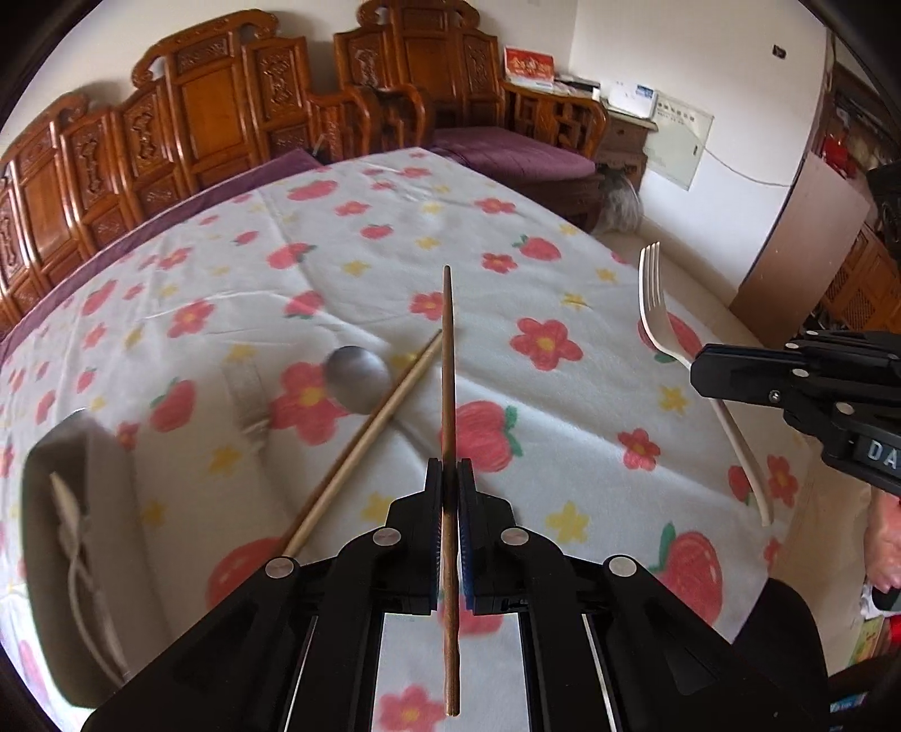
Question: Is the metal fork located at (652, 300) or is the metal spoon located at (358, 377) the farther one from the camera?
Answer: The metal spoon.

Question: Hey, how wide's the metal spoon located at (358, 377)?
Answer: 4.5 cm.

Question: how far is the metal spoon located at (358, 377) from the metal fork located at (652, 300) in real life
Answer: 17.7 cm.

